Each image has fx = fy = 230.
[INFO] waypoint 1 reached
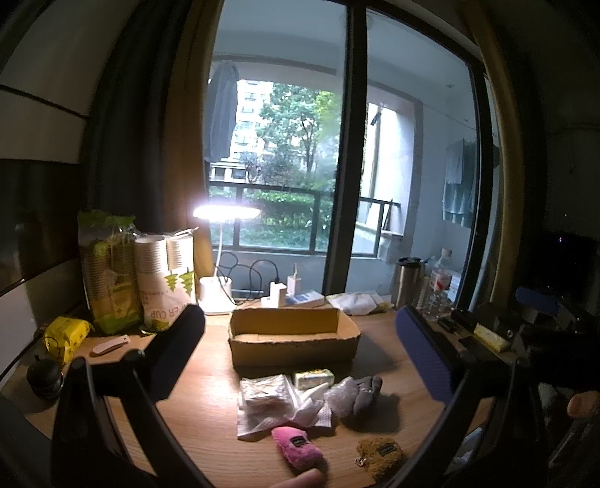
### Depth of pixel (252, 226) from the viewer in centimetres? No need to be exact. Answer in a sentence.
Pixel (252, 226) appears at a camera distance of 80 centimeters.

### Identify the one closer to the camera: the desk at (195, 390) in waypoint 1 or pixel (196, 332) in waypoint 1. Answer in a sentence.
Out of the desk at (195, 390) in waypoint 1 and pixel (196, 332) in waypoint 1, closest to the camera is pixel (196, 332) in waypoint 1.

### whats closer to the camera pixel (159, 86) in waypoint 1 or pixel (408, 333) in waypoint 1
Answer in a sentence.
Of pixel (159, 86) in waypoint 1 and pixel (408, 333) in waypoint 1, the shallower in depth is pixel (408, 333) in waypoint 1.

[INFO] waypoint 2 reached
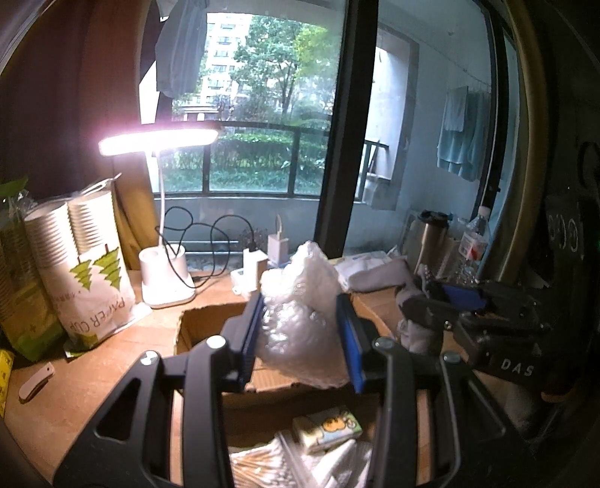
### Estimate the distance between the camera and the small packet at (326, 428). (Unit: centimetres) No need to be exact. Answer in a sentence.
Along the camera's viewing axis, the small packet at (326, 428) is 18 centimeters out.

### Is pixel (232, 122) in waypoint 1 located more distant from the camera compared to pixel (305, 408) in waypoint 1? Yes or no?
yes

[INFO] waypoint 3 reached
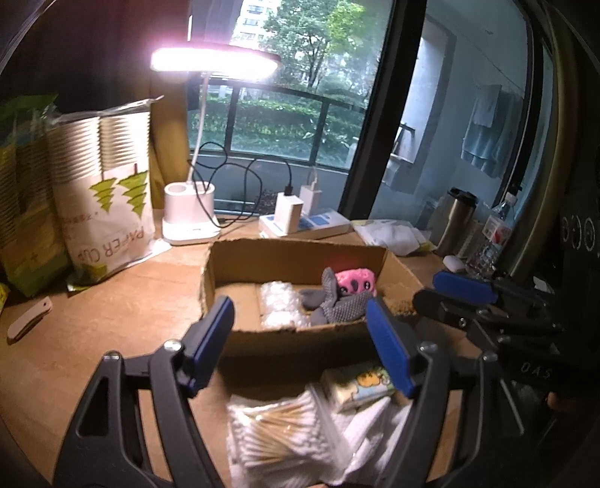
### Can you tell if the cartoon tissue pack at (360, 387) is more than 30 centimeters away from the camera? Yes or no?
no

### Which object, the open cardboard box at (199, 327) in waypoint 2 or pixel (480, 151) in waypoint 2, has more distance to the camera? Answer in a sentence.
Of the open cardboard box at (199, 327) in waypoint 2 and pixel (480, 151) in waypoint 2, the more distant from the viewpoint is pixel (480, 151) in waypoint 2.

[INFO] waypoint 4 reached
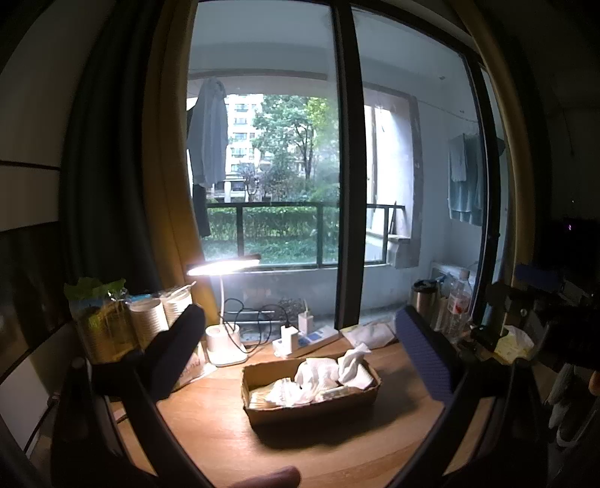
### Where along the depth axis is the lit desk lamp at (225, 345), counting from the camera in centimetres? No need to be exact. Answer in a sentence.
From the look of it, the lit desk lamp at (225, 345) is 54 centimeters from the camera.

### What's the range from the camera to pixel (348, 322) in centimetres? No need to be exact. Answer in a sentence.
From where the picture was taken, pixel (348, 322) is about 77 centimeters away.

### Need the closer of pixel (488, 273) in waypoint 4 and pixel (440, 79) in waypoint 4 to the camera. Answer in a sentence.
Between pixel (488, 273) in waypoint 4 and pixel (440, 79) in waypoint 4, the one more in the foreground is pixel (488, 273) in waypoint 4.

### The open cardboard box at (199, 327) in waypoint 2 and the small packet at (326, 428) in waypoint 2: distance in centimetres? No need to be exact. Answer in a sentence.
The distance of the open cardboard box at (199, 327) in waypoint 2 from the small packet at (326, 428) in waypoint 2 is about 21 centimeters.

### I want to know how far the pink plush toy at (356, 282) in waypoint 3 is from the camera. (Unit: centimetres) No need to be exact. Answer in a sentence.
The picture puts the pink plush toy at (356, 282) in waypoint 3 at a depth of 31 centimeters.

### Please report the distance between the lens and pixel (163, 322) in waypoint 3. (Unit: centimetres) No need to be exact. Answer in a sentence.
Measured from the camera, pixel (163, 322) in waypoint 3 is 22 centimeters away.

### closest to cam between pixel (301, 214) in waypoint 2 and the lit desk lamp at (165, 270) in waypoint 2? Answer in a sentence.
Weighing pixel (301, 214) in waypoint 2 against the lit desk lamp at (165, 270) in waypoint 2 for camera distance, the nearer is the lit desk lamp at (165, 270) in waypoint 2.

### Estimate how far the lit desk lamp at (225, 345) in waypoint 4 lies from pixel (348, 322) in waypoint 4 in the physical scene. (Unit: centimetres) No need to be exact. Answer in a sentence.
The lit desk lamp at (225, 345) in waypoint 4 lies at a distance from pixel (348, 322) in waypoint 4 of about 43 centimeters.

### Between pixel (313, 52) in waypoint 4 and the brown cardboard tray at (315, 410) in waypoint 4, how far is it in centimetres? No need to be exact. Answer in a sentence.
Pixel (313, 52) in waypoint 4 lies at a distance from the brown cardboard tray at (315, 410) in waypoint 4 of about 106 centimeters.

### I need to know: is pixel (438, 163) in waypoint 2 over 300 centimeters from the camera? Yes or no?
no

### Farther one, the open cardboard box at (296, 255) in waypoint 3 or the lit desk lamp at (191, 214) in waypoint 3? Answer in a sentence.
Comparing how far the open cardboard box at (296, 255) in waypoint 3 and the lit desk lamp at (191, 214) in waypoint 3 are from the camera, the farther is the lit desk lamp.

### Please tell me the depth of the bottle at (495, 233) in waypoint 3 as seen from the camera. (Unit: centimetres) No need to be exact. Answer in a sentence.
Seen from the camera, the bottle at (495, 233) in waypoint 3 lies at a depth of 38 centimeters.

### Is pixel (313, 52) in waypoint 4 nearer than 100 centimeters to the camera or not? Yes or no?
yes

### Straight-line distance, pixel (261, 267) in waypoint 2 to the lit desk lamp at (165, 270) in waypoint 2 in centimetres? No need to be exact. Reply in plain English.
Straight-line distance, pixel (261, 267) in waypoint 2 to the lit desk lamp at (165, 270) in waypoint 2: 18 centimeters.

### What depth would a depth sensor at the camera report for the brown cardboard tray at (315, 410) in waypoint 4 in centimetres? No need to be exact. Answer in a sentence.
In camera coordinates, the brown cardboard tray at (315, 410) in waypoint 4 has a depth of 33 centimeters.

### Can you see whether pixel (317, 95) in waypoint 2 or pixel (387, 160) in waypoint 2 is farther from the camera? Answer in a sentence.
Of pixel (317, 95) in waypoint 2 and pixel (387, 160) in waypoint 2, the camera is farther from pixel (387, 160) in waypoint 2.

